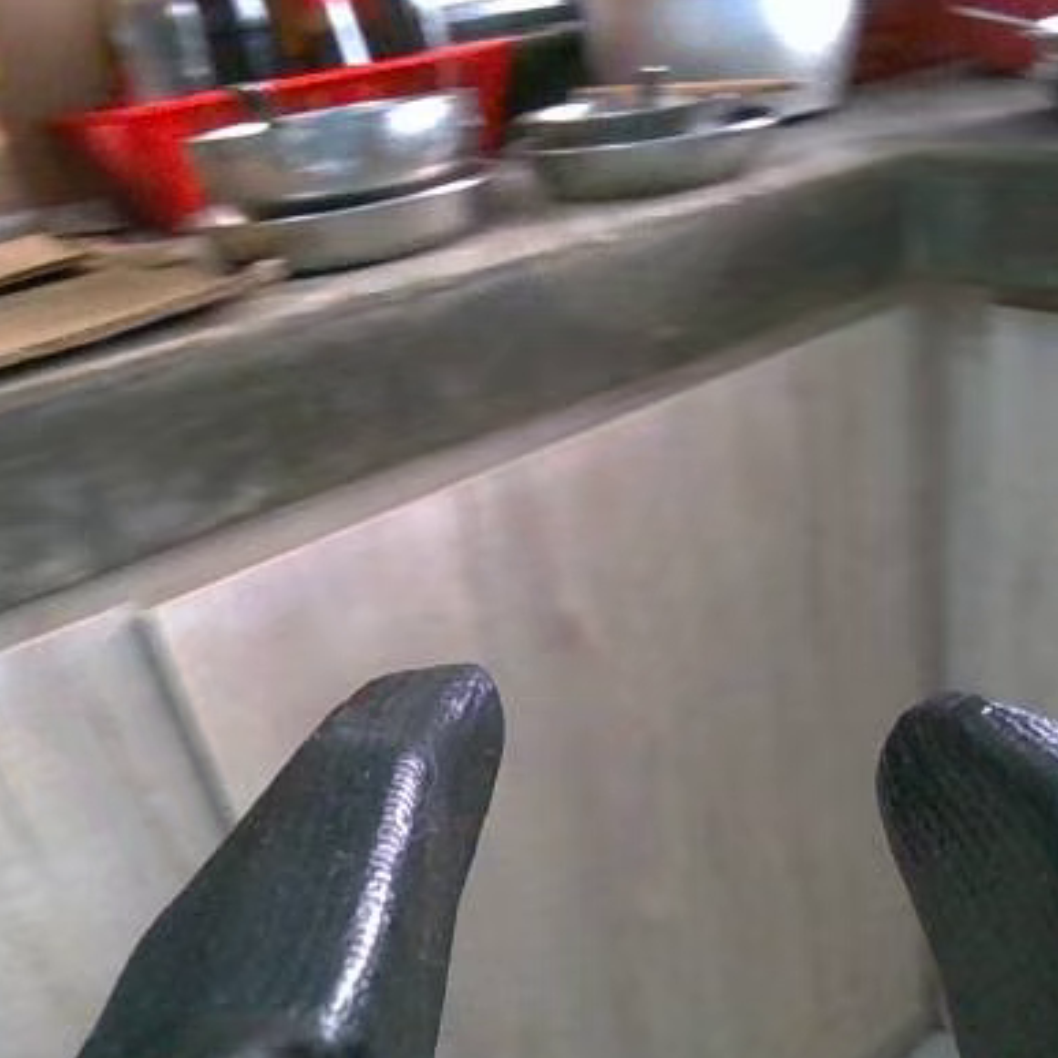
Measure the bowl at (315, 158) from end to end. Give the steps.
Physical size ≈ 13.9 cm
Endpoints: (200, 179), (480, 129)
Size in pixels = √((480 − 200)² + (179 − 129)²) = 284 px
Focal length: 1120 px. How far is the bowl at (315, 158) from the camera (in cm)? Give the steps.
Distance = focal length × physical size ÷ size in pixels = 1120 × 13.9 ÷ 284 = 54.8 cm
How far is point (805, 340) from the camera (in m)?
0.625
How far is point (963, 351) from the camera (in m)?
0.680
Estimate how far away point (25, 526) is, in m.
0.418
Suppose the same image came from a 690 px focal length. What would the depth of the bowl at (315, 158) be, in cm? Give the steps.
Distance = focal length × physical size ÷ size in pixels = 690 × 13.9 ÷ 284 = 33.8 cm
